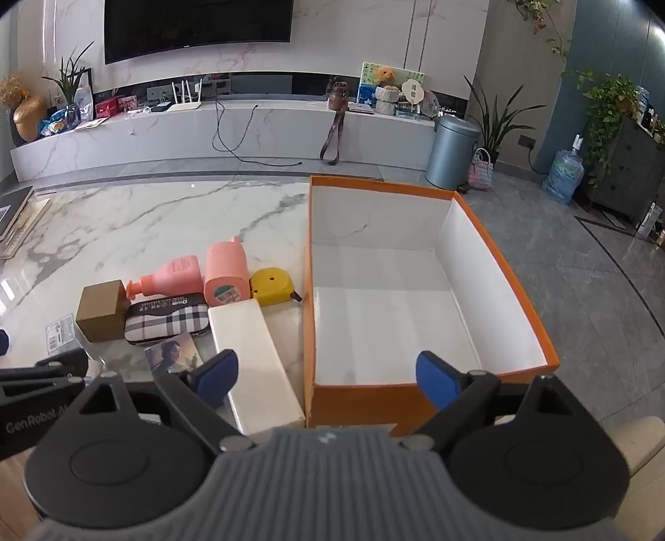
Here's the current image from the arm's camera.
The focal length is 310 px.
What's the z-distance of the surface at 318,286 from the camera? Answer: 41.9cm
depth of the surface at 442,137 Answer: 152.4cm
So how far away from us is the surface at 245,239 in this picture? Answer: 47.8cm
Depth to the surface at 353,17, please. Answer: 133.7cm
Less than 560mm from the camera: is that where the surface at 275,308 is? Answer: yes
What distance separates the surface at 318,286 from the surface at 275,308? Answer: 6.8cm
